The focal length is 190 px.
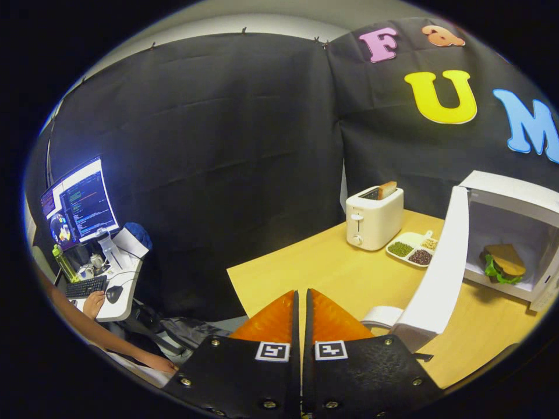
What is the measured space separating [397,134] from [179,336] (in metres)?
1.372

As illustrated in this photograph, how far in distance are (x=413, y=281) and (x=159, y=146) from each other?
0.976 meters

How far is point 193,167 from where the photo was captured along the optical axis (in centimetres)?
71.1

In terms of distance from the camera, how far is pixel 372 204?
441 mm

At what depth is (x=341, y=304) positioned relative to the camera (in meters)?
0.328

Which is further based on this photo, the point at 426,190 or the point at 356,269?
the point at 426,190

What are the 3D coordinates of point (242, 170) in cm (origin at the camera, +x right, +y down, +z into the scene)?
(-16.0, -18.9, 79.0)

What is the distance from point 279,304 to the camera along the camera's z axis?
0.116m

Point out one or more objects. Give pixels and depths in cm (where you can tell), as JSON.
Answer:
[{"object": "white toaster", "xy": [373, 219], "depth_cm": 44.2}, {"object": "monitor", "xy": [78, 204]}, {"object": "sandwich", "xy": [503, 263]}, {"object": "divided white dish", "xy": [412, 248], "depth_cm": 42.7}, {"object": "white microwave", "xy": [532, 203]}, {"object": "wooden table", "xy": [328, 267], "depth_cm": 46.5}]

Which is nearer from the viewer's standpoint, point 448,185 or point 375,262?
point 375,262

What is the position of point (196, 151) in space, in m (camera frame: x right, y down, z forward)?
(-0.345, -0.273, 0.696)

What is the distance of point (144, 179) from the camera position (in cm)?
63.9

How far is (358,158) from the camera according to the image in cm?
92.1

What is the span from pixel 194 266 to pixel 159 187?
442 millimetres

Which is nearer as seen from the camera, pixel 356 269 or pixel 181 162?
pixel 356 269

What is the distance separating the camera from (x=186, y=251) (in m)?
0.783

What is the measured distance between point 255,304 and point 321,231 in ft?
2.319

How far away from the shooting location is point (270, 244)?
0.927 meters
